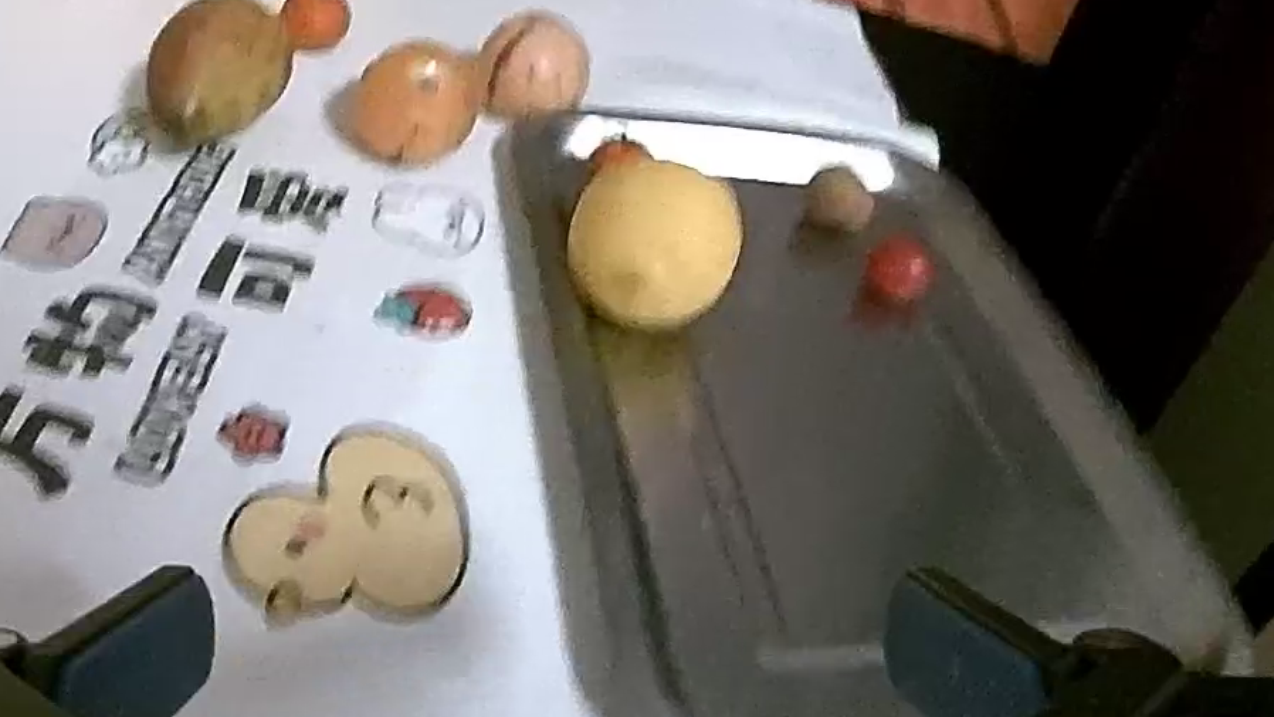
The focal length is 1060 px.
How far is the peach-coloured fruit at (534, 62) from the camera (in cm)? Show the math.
Real size ≈ 4.5 cm
Endpoints: (528, 13), (541, 116)
Size in pixels = √((541 - 528)² + (116 - 13)²) = 104 px
Depth = focal length × real size / size in pixels = 1060 × 4.5 / 104 = 45.9 cm
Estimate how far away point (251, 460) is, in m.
0.269
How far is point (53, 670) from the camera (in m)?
0.101
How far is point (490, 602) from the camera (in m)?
0.253
